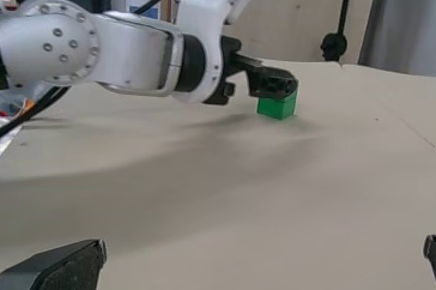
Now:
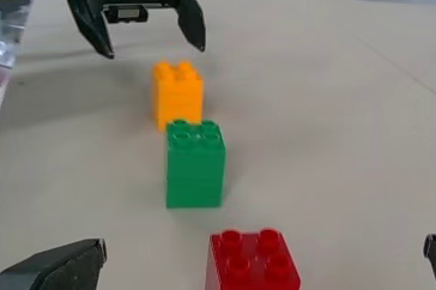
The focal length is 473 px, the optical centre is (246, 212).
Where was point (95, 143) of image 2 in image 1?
[77, 212]
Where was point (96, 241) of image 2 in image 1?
on the gripper
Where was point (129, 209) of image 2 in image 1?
out of view
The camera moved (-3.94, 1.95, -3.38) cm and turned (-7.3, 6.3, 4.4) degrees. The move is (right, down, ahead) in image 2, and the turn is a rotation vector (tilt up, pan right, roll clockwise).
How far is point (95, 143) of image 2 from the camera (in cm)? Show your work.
Match in image 1: (77, 212)
Lens distortion: small
With the camera's turn undone = (77, 212) rotated by (7.3, -6.3, -4.4) degrees = (12, 166)
Disparity in x = 12 - 95 = -83 px
Pixels from centre = 12 - 246 = -234 px
Depth = (focal length × move right - pixels from centre × move ahead) / disparity = (473 × (-3.94) - (-234) × (-3.38)) / (-83) = (-1863.62 - 790.92) / (-83) = -2654.54 / (-83) = 32.0 cm
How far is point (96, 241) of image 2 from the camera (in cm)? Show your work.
Match in image 1: it moves with the camera, so can't triangulate
Estimated depth ≈ 9.7 cm
